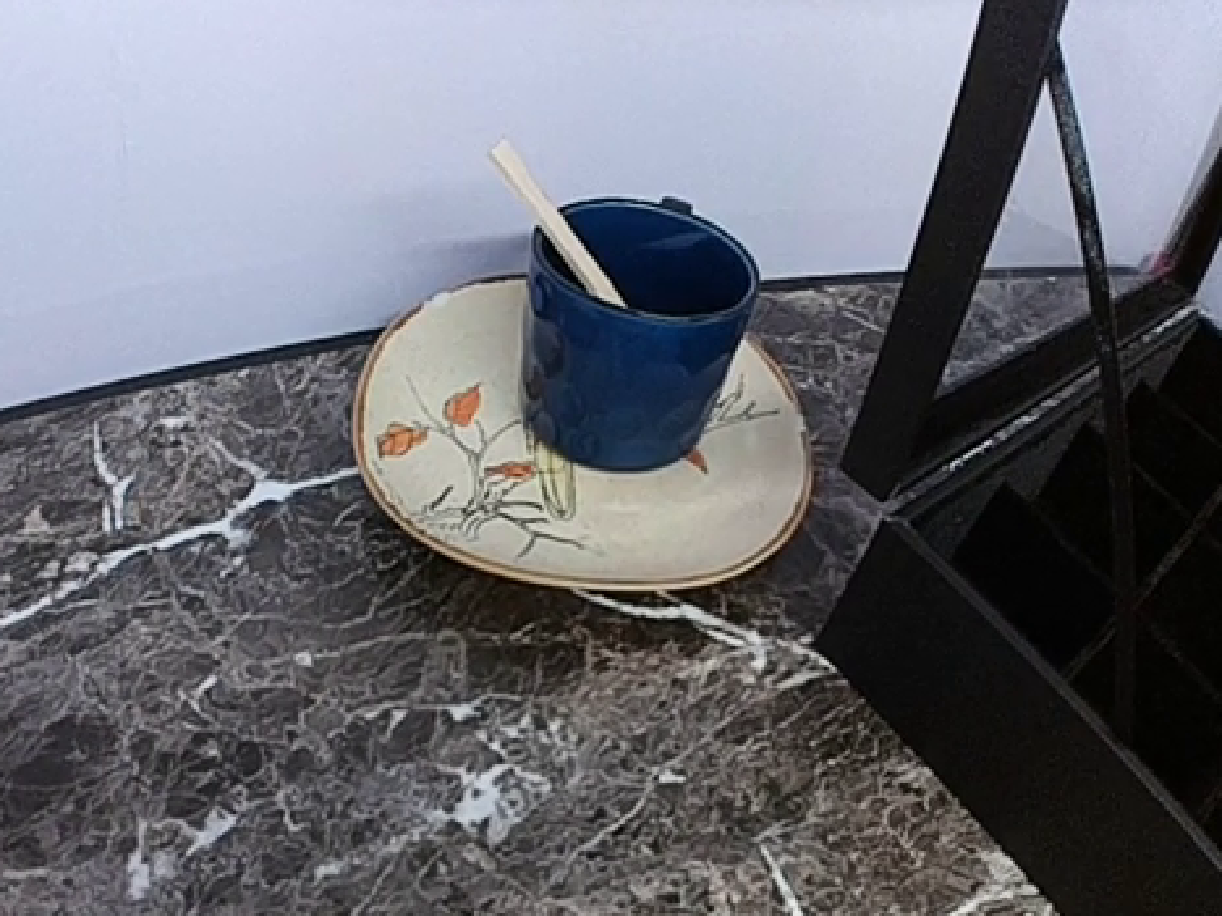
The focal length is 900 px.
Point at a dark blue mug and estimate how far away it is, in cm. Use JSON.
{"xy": [634, 333], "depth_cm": 31.0}
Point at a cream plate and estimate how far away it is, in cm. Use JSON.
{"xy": [493, 480], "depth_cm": 36.7}
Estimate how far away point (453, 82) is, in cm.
36.4
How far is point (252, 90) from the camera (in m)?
0.33
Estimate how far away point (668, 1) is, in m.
0.36
